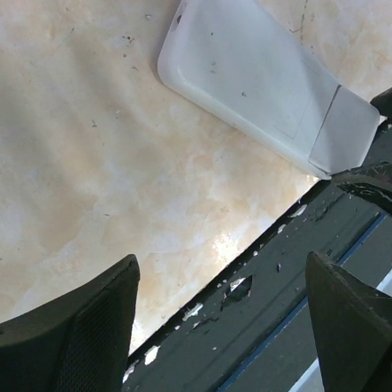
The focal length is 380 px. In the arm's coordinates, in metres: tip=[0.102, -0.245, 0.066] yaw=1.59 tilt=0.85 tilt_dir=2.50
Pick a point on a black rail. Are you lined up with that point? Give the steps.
Black rail: pixel (268, 301)
Going straight down, the gripper lands at: (160, 229)
Error right in the picture ≈ 0.076 m
Error up in the picture ≈ -0.061 m
Picture right, in the arm's axes = (cos(yaw), sin(yaw)) = (cos(1.59), sin(1.59)) = (-0.019, 1.000)
Picture up, in the arm's axes = (-sin(yaw), cos(yaw)) = (-1.000, -0.019)
Move = error right × picture right + error up × picture up = 0.076 × (-0.019, 1.000) + (-0.061) × (-1.000, -0.019) = (0.060, 0.077) m
Target = tip + move = (0.102, -0.245) + (0.060, 0.077) = (0.162, -0.168) m
Length of the move = √(0.060² + 0.077²) = 0.098 m
Lined up (within 0.02 m)? 0.098 ≥ 0.02, so no
